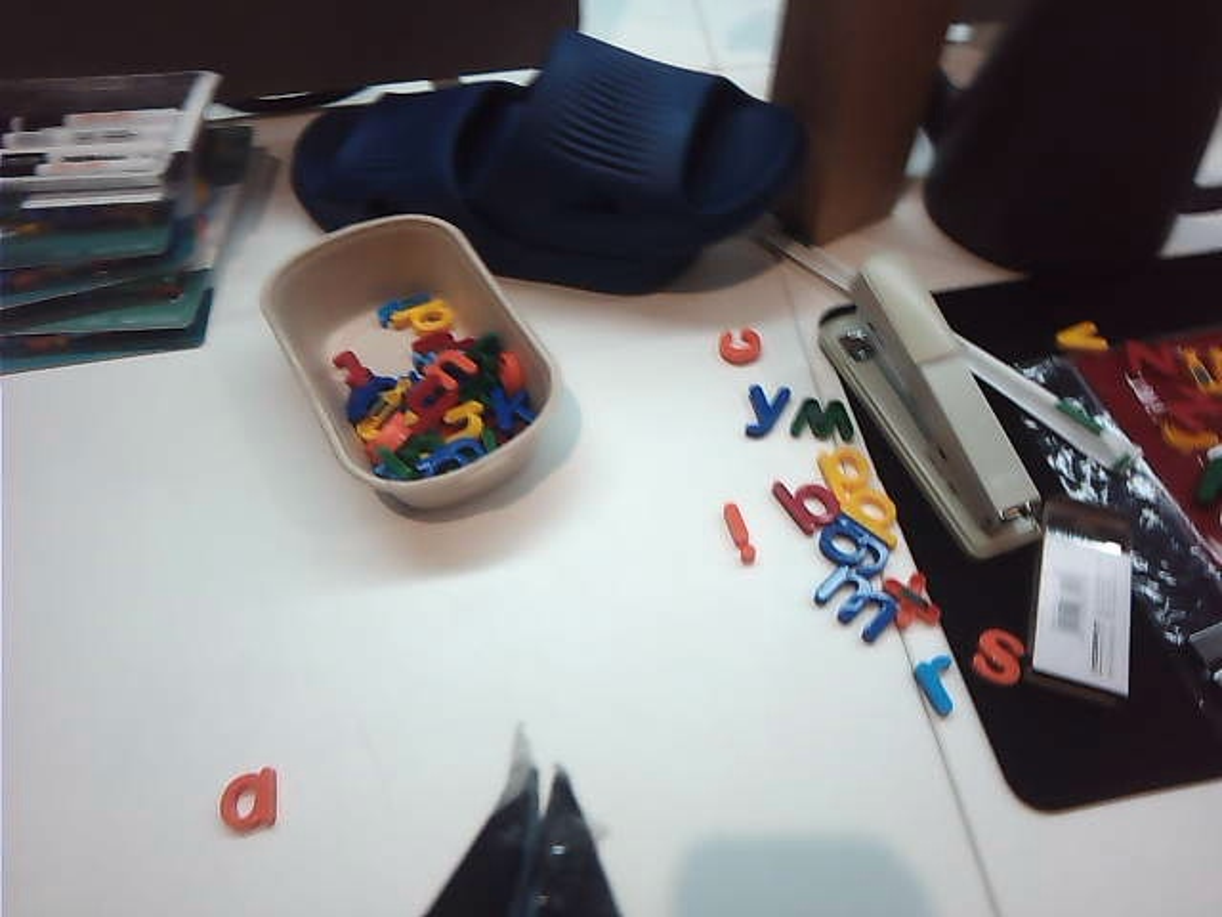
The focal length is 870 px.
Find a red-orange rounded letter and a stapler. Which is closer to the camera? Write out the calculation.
Red-orange rounded letter: pixel (251, 797), depth ≈ 36.5 cm
Stapler: pixel (944, 411), depth ≈ 40.9 cm
Compare the depths: 36.5 < 40.9
Answer: red-orange rounded letter
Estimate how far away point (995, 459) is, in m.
0.400
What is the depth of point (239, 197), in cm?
59.7
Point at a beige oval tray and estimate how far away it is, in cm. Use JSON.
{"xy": [316, 287], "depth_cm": 49.4}
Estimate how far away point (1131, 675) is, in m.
0.376
